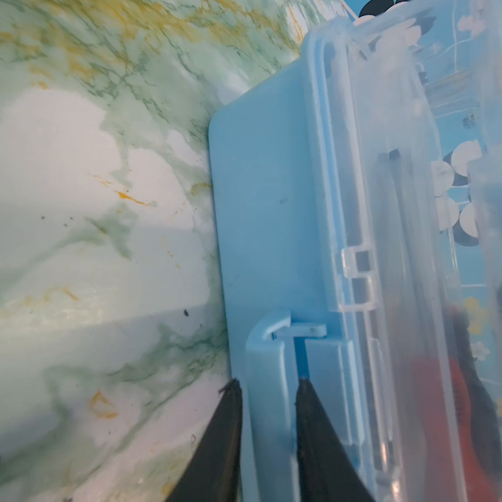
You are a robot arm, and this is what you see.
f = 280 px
Q: how much left or right till im lined up with the blue clip at pixel 268,347
Use centimetres. Use signs: + is right. Don't guess: give n/a if it isn't shown.
A: 0.1
